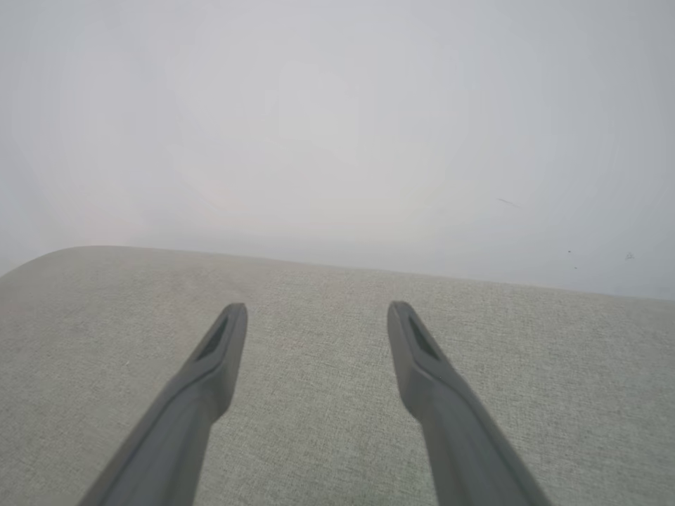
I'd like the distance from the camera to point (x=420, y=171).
roughly 461 mm
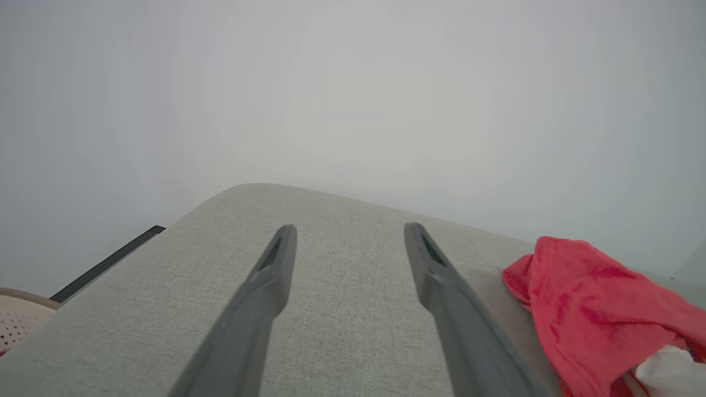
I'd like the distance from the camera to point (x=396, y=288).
roughly 287 mm
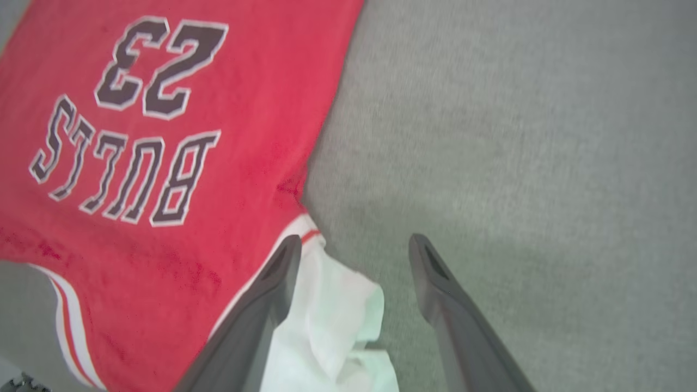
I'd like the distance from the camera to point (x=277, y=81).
roughly 189 mm
